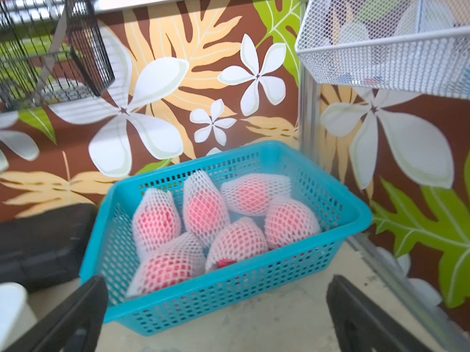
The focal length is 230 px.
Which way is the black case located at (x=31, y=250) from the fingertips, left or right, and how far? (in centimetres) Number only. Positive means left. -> 29.7
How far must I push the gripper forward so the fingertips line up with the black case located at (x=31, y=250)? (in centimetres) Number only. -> 20.0
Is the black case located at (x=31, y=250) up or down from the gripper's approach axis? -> down
